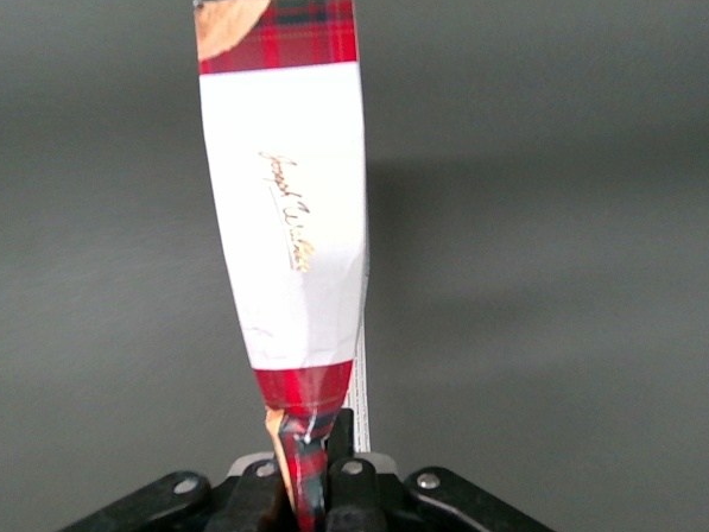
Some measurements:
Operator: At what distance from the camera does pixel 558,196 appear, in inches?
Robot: 11.1
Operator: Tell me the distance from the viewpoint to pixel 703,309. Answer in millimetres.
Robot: 288
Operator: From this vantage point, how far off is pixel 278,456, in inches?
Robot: 4.4
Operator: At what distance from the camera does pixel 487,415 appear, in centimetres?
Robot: 27.5
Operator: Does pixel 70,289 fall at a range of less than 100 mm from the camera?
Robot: nope
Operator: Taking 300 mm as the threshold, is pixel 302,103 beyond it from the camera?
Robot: nope
